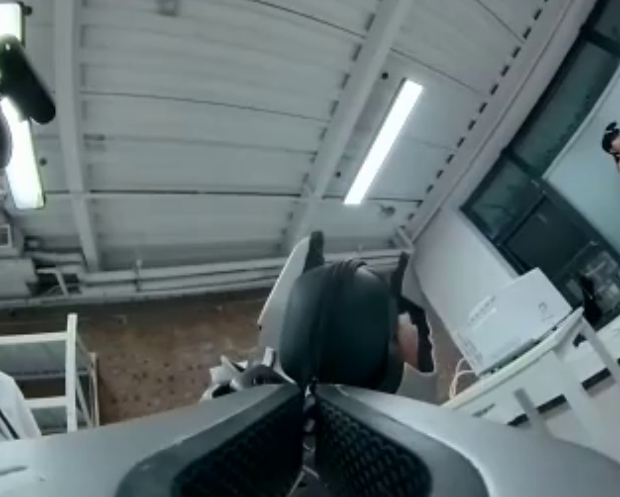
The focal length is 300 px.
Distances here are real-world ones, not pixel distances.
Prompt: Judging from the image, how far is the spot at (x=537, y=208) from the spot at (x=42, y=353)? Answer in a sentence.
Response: The Euclidean distance from the spot at (x=537, y=208) to the spot at (x=42, y=353) measures 4606 mm.

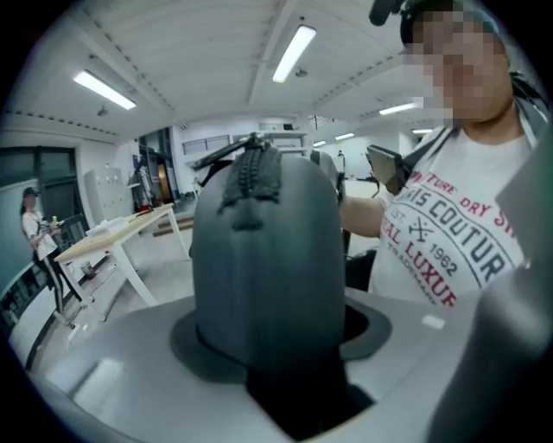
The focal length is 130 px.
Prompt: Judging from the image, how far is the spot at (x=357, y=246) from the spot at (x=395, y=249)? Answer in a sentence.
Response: The Euclidean distance from the spot at (x=357, y=246) to the spot at (x=395, y=249) measures 1437 mm.

